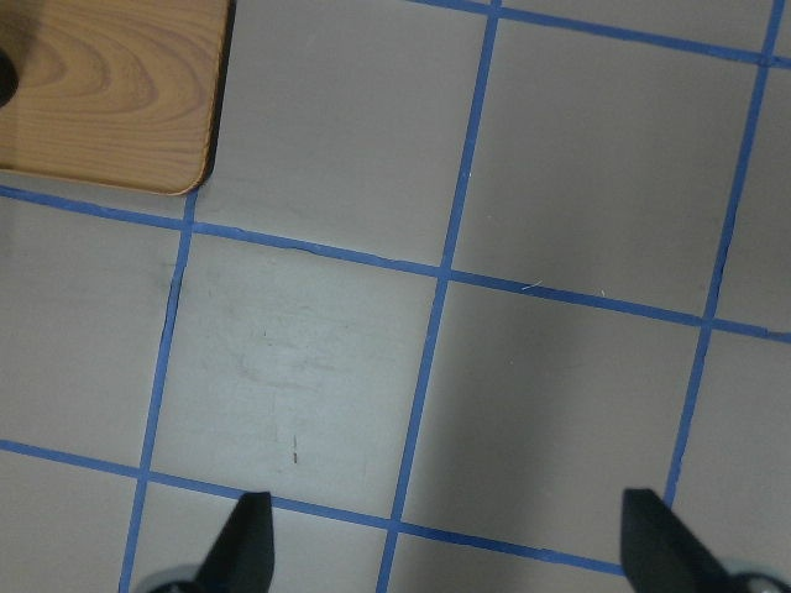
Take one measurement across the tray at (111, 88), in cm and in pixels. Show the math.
Real size ~ 19.7 cm
Edges: (11, 97), (219, 97)
Size in the image = 219 - 11 = 208 px
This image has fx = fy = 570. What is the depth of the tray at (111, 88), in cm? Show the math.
Distance from the camera = focal length * real size / size in the image = 570 * 19.7 / 208 = 54.0 cm
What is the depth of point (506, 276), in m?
0.521
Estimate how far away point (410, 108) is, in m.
0.518
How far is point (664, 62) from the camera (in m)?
0.508
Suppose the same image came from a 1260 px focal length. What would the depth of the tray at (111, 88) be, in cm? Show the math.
Distance from the camera = focal length * real size / size in the image = 1260 * 19.7 / 208 = 119.3 cm
